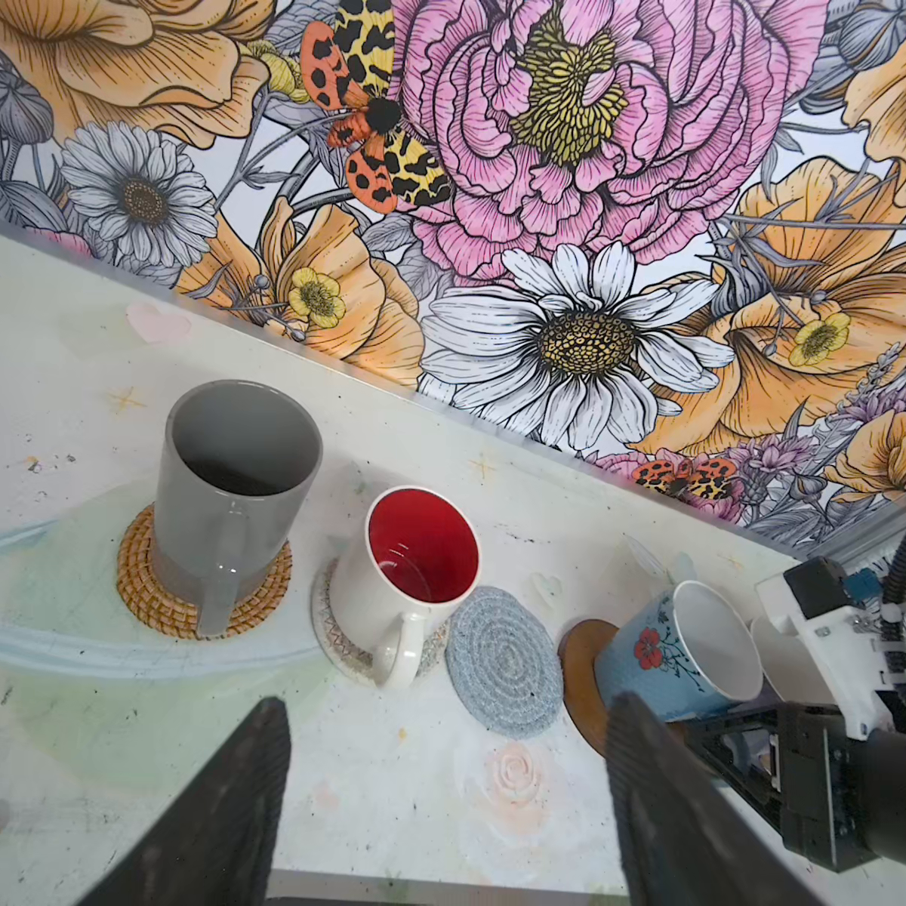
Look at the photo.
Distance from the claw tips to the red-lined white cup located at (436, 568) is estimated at 29.5 cm.
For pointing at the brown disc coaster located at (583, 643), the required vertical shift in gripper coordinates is down.
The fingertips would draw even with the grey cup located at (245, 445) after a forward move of 22.7 cm.
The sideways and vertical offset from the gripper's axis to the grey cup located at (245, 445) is 12.7 cm to the left and 6.1 cm down.
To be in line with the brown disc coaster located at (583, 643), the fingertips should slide 11.9 cm to the right.
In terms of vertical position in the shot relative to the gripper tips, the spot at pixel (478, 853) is further down.
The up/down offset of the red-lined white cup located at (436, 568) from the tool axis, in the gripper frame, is 16.9 cm down.
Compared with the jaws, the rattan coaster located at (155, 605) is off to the left.
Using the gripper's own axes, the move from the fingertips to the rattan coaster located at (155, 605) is 17.8 cm to the left, 13.9 cm down and 17.6 cm forward.
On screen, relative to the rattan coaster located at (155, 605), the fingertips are lower.
